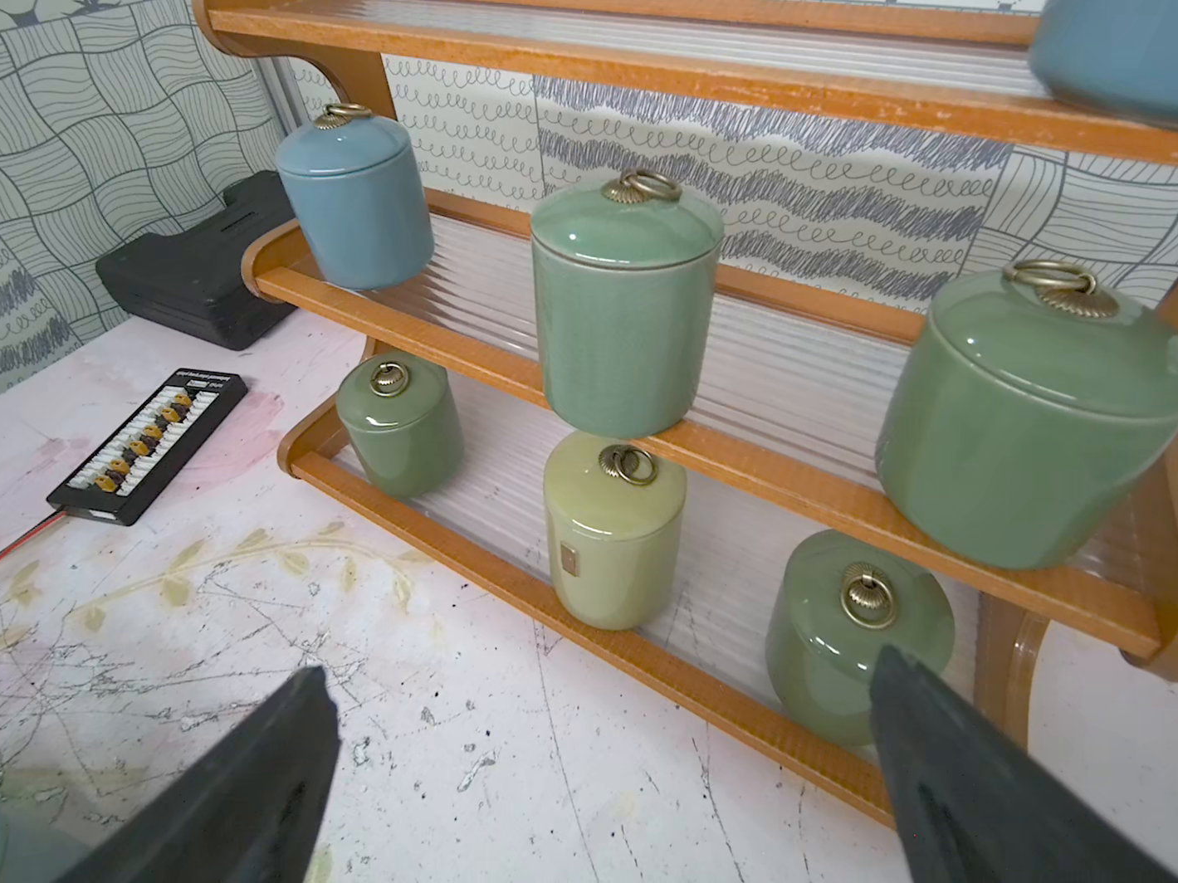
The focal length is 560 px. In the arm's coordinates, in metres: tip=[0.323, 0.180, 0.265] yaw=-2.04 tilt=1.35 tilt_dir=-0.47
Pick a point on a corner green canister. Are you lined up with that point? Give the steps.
Corner green canister: at (828, 646)
Where the gripper would land if it went straight down: below the image
Error right in the image: about 0.097 m
Error up in the image: about 0.080 m
Image right, in the arm's axes = (cos(yaw), sin(yaw)) = (cos(-2.04), sin(-2.04)) = (-0.452, -0.892)
Image up, in the arm's axes = (-sin(yaw), cos(yaw)) = (0.892, -0.452)
Move = error right * image right + error up * image up = 0.097 * (-0.452, -0.892) + 0.080 * (0.892, -0.452) = (0.028, -0.123) m
Goal = tip + move = (0.323, 0.180) + (0.028, -0.123) = (0.351, 0.057) m
Length of the move = sqrt(0.028^2 + (-0.123)^2) = 0.126 m
Lined up (within 0.02 m)? 0.126 >= 0.02, so no
